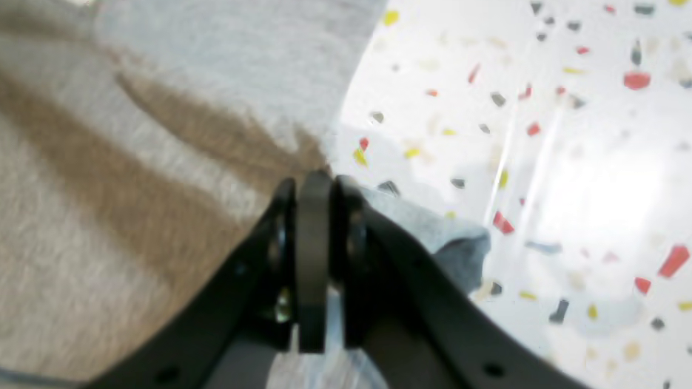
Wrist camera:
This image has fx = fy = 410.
**Question:** How far into the scene is the spot at pixel (564, 338), counting from the camera?
**Answer:** 224mm

**Question:** Report the point-to-point distance between the spot at pixel (348, 137) and the spot at pixel (551, 267).
**Answer:** 139mm

**Question:** Please estimate how far the spot at pixel (564, 338) lies from the spot at pixel (390, 41).
**Answer:** 204mm

**Question:** In this image, which is closer: the spot at pixel (551, 267) or the spot at pixel (363, 1)?
**Answer:** The spot at pixel (551, 267)

**Question:** Is the spot at pixel (525, 118) less than 170mm out from the lens? Return a boolean.
**Answer:** False

